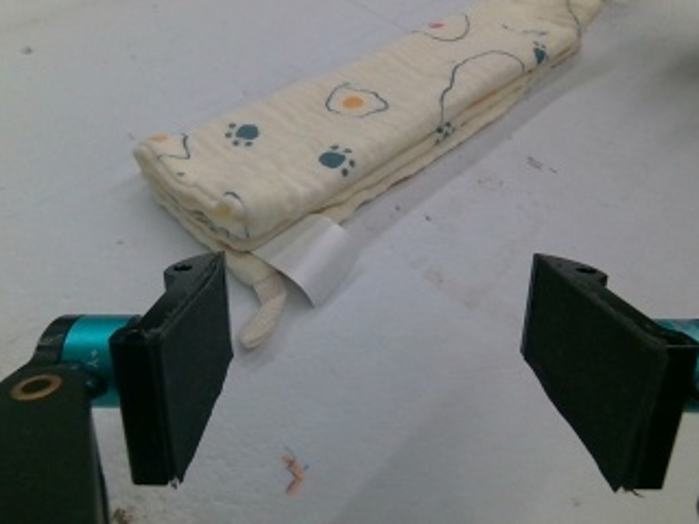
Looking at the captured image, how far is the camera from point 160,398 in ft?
0.229

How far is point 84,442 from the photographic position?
0.055 meters

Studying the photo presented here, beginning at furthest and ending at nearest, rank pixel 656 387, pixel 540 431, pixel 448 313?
pixel 448 313
pixel 540 431
pixel 656 387

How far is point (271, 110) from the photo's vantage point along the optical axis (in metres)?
0.219

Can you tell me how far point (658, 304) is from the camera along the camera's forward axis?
0.201 meters

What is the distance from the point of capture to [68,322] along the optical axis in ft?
0.262

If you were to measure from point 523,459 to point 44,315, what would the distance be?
17.1 cm

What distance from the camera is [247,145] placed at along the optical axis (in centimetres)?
20.2

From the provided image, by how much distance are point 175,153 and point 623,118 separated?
0.824 feet

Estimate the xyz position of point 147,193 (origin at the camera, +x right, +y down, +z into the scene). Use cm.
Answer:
(-8.9, -3.0, 20.5)

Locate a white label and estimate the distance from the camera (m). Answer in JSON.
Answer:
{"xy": [315, 260], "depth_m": 0.180}

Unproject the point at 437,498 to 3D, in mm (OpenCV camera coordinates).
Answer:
(27, 72, 145)

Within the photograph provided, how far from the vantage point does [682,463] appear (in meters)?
0.161

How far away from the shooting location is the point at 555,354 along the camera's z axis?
0.306ft

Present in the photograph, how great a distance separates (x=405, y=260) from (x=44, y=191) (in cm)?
15.8

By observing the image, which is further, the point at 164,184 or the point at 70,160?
the point at 70,160

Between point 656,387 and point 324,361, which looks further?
point 324,361
